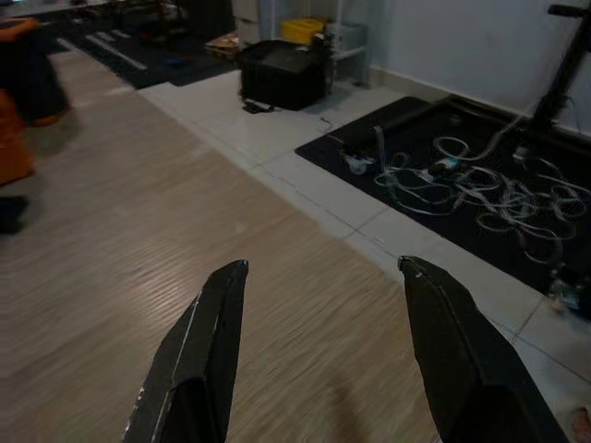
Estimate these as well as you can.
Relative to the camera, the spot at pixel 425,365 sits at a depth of 3.5 inches.
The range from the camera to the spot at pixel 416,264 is 3.9 inches.
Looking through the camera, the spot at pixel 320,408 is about 6.6 inches away.
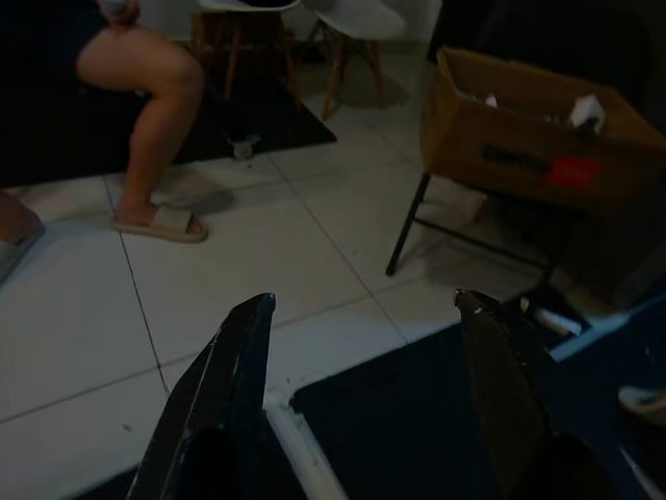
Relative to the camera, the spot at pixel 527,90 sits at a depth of 37.9 inches.
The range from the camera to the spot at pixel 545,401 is 2.7 inches.
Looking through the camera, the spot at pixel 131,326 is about 36.0 inches away.
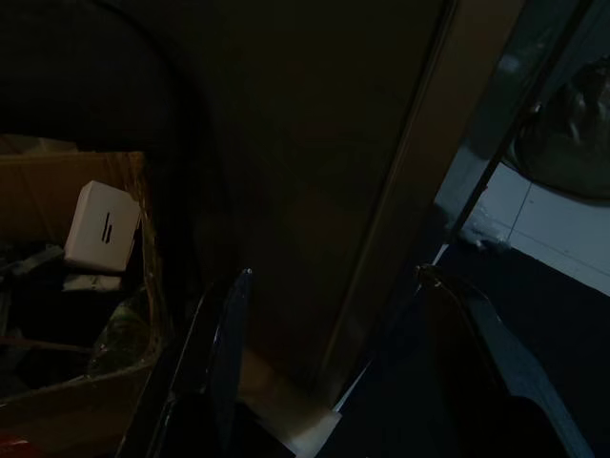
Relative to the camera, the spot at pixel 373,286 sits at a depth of 19.8 inches.
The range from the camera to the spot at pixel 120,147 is 18.4 inches.
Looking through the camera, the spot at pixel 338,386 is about 27.9 inches away.
